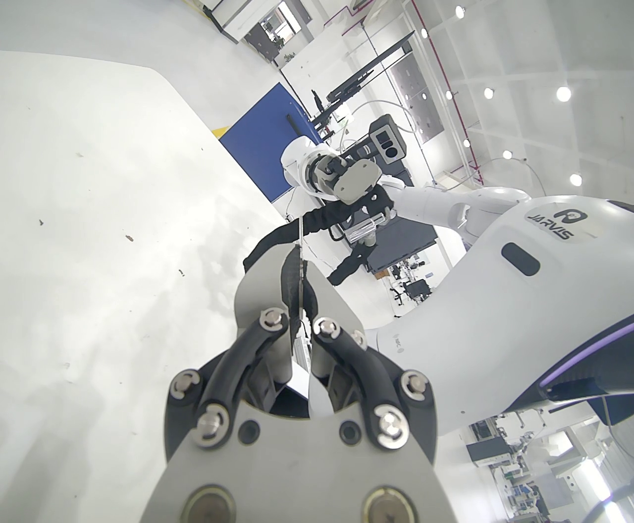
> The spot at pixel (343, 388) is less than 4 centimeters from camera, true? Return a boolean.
false
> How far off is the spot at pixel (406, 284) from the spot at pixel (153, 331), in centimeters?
approx 627.2 centimeters
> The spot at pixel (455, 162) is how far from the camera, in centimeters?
Close to 635.2 centimeters.
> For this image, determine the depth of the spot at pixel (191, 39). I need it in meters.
About 3.030 meters from the camera.
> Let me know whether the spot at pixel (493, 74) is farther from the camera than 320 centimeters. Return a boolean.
true
